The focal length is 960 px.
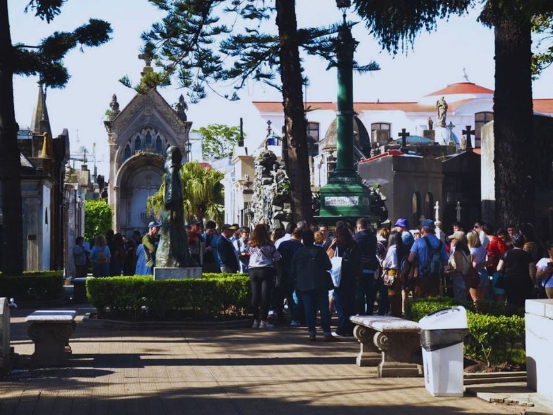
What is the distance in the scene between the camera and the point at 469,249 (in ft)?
49.7

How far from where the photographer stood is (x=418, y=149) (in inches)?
1713

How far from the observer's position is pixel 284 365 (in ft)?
35.7

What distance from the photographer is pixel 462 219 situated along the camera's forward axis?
3211 centimetres

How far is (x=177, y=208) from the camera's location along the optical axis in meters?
16.1

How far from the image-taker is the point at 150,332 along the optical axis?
1446 cm

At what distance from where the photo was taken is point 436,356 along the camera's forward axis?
883 centimetres

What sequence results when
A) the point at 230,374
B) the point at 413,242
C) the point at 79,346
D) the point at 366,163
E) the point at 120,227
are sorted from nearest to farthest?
1. the point at 230,374
2. the point at 79,346
3. the point at 413,242
4. the point at 366,163
5. the point at 120,227

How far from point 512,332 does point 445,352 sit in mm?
1369

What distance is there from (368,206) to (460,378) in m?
13.6

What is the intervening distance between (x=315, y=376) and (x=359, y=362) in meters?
0.84

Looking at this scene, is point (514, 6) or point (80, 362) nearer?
point (80, 362)

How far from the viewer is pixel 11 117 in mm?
19601

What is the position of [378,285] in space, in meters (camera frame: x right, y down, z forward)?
(1.71, 1.30, 16.01)

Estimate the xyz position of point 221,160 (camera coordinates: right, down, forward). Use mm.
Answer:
(-4540, -3854, 78713)

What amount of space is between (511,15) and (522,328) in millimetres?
6537

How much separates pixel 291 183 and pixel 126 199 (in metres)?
49.9

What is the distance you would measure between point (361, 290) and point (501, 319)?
16.9 feet

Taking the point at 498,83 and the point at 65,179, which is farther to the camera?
the point at 65,179

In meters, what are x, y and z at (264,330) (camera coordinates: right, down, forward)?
(-0.18, 1.88, 14.72)

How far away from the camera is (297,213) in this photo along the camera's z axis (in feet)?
67.4

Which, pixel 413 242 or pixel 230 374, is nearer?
pixel 230 374

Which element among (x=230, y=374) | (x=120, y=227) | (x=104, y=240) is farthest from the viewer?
(x=120, y=227)
